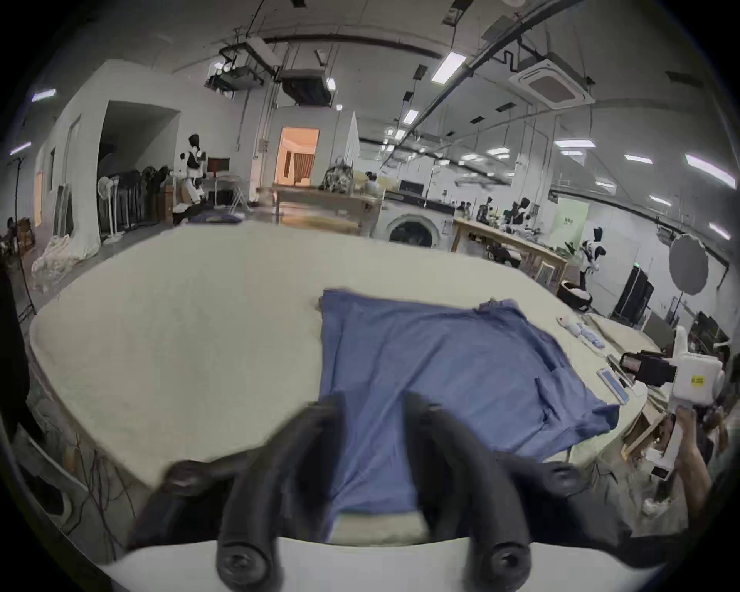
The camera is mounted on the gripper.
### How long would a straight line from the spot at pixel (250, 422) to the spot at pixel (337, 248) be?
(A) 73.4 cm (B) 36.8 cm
A

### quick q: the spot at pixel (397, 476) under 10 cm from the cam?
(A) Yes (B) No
B

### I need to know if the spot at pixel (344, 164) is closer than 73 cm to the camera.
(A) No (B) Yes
A

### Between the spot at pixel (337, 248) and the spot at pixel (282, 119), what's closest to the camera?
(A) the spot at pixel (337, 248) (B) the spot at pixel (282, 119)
A

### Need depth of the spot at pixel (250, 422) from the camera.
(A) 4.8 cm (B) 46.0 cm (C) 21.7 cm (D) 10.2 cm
C

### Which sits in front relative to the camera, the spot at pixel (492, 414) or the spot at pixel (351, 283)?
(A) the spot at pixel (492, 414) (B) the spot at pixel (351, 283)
A

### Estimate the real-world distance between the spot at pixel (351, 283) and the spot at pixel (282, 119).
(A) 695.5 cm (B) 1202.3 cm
A

